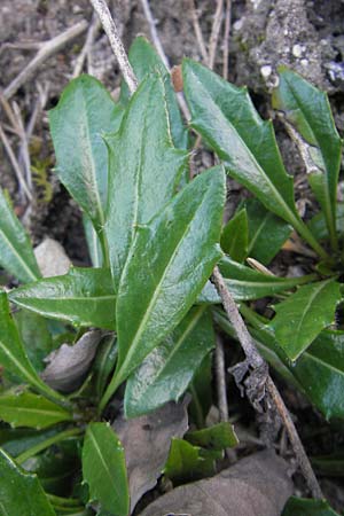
What's the distance from my viewpoint to the green leaf at (167, 271)? A rough figure will do. Don't use digits. twenty-six centimetres
What's the distance from my viewpoint to the dry twig at (267, 384)? A rough figure will do. Don't use digits. twenty-six centimetres
What's the distance from my viewpoint to the spot at (209, 415)? A rough figure will do. Don't use digits. twenty-nine centimetres
What's the distance from my viewpoint to the dried plant debris at (149, 444)? A rough figure will do. Don't use digits. twenty-eight centimetres
What's the distance from my viewpoint to the spot at (47, 231)? A rough figure will do. Don't use digits. thirty-five centimetres
